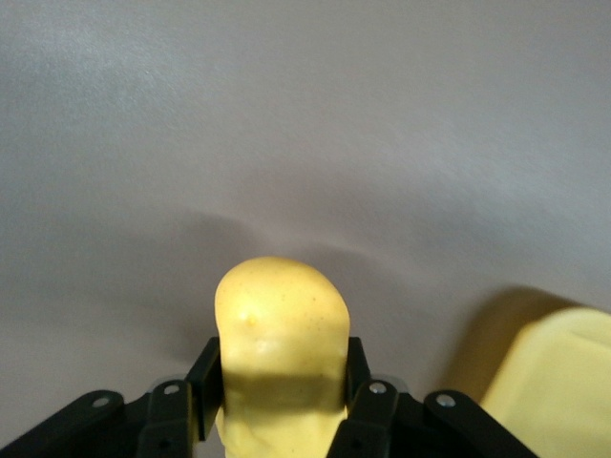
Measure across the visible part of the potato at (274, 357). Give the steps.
Actual size ≈ 4.9 cm
Edges: (221, 357), (347, 357)
Apparent size = 347 − 221 = 126 px
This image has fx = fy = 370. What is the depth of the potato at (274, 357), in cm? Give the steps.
Depth = focal length × actual size ÷ apparent size = 370 × 4.9 ÷ 126 = 14.4 cm
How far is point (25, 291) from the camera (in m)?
0.212
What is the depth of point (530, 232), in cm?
21.7
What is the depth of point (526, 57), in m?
0.193
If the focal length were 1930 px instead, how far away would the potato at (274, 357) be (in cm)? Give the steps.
Depth = focal length × actual size ÷ apparent size = 1930 × 4.9 ÷ 126 = 75.1 cm
